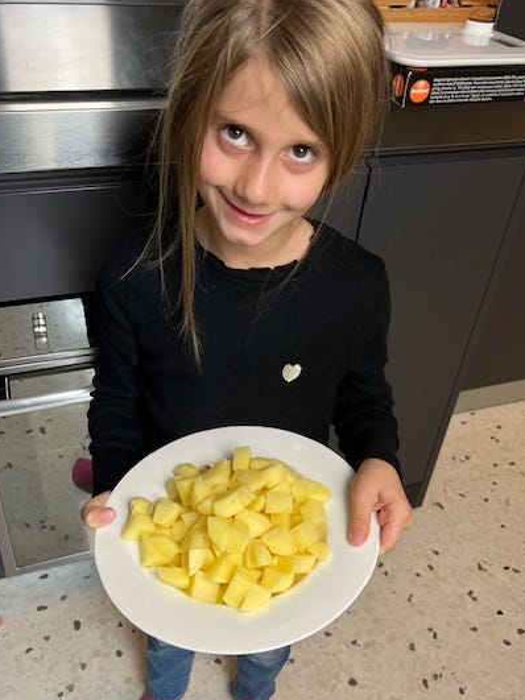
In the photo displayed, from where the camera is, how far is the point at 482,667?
1.28 metres

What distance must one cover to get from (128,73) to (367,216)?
1.29 ft

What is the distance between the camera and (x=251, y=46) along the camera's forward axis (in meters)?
0.64

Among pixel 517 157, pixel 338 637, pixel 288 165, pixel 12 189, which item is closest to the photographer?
pixel 288 165

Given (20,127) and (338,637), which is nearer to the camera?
(20,127)

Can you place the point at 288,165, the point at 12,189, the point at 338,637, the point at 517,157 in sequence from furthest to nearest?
the point at 338,637 > the point at 517,157 > the point at 12,189 > the point at 288,165

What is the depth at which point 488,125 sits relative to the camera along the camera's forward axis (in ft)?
3.13

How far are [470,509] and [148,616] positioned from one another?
41.6 inches

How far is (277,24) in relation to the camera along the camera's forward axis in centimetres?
64

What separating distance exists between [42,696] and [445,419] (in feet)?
2.88

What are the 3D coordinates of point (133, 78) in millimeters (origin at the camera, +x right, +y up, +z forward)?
(-171, 361, 916)

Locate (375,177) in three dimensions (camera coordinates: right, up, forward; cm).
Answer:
(16, 24, 98)

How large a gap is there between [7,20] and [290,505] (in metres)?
0.91

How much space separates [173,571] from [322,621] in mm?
160

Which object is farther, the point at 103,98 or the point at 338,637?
the point at 338,637

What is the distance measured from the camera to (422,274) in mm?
1134

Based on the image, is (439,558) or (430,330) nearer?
(430,330)

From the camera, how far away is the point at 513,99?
3.07ft

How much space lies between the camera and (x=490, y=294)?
1212 millimetres

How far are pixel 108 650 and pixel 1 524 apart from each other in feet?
0.99

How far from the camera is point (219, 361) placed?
880 millimetres

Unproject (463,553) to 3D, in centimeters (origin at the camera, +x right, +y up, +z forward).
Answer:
(42, -43, 148)

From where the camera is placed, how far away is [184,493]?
0.78 meters
